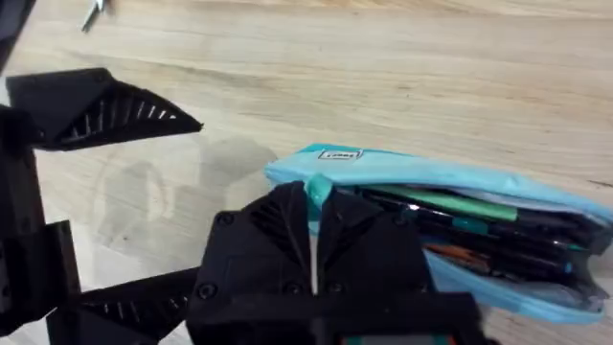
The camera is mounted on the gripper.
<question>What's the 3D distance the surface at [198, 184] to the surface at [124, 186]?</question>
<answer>about 10.6 cm</answer>
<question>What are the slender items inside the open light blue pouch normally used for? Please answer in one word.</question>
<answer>Writing</answer>
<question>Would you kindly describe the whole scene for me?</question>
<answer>An open light blue pouch filled with pens lies on a pale wooden surface. Black gripper parts reach in from the left and the bottom of the view, with the central pair of fingers close to one end of the pouch. Part of a small metallic-looking object is visible near the top left.</answer>
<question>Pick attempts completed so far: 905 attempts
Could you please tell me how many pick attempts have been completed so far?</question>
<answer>So far, 905 pick attempts have been completed.</answer>
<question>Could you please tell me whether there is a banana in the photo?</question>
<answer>No, there is no banana in the photo.</answer>
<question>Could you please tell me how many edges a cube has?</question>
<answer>A cube has twelve edges.</answer>
